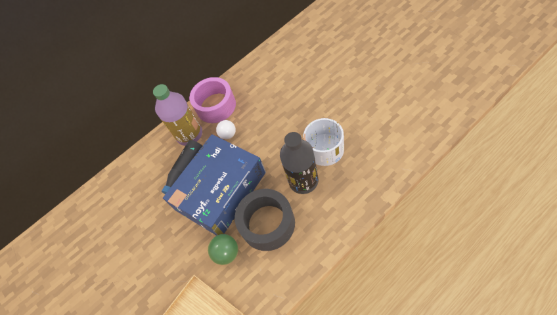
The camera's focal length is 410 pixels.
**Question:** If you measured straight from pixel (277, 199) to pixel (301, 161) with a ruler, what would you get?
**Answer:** 100 millimetres

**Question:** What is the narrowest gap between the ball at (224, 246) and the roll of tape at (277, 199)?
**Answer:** 14 millimetres

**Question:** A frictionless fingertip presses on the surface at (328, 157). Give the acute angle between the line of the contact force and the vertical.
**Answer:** 90 deg

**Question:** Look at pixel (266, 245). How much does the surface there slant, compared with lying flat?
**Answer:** 89 deg

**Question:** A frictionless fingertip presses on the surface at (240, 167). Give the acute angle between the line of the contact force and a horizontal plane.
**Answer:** 90 deg

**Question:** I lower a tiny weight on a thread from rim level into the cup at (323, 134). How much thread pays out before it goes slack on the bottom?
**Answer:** 53 millimetres

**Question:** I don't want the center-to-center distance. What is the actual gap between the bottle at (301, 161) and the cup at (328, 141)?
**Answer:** 14 millimetres

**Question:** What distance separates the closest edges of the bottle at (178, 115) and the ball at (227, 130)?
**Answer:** 43 millimetres

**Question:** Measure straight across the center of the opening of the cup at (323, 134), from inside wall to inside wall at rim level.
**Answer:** 73 millimetres

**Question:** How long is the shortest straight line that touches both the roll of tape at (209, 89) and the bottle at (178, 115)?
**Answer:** 12 millimetres

